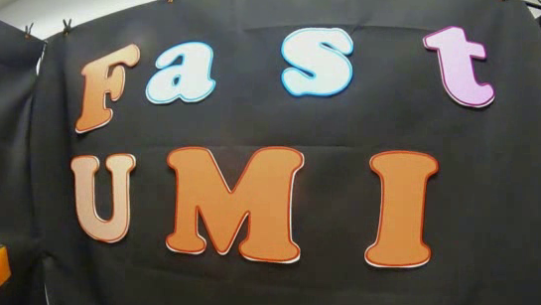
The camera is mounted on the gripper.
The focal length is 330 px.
**Question:** Roughly how far is the surface at (190, 74) from the surface at (93, 183) in the actual scene in inches? Roughly is fine.
**Answer:** Close to 18 inches.

**Question:** Need depth of the surface at (190, 74) from the camera. I need it in inches. Roughly is fine.
**Answer:** About 33 inches.

**Question:** i need the depth for the surface at (217, 255)
I need it in inches. Roughly is fine.
**Answer:** About 29 inches from the camera.

**Question:** How far back from the lens is the surface at (93, 183) in inches? Roughly is fine.
**Answer:** Roughly 33 inches.

**Question:** As seen in the photo, which lies farther from the camera: the surface at (463, 213) or the surface at (153, 287)?
**Answer:** the surface at (153, 287)

